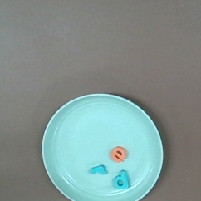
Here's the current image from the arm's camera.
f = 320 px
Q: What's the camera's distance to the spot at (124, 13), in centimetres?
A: about 50 centimetres
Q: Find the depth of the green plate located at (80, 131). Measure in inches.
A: about 21 inches
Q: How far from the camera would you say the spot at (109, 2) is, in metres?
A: about 0.51 metres
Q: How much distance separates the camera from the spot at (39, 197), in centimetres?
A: about 58 centimetres
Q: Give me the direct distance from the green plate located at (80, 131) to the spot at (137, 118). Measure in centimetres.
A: about 10 centimetres
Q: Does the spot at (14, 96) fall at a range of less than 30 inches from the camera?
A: yes
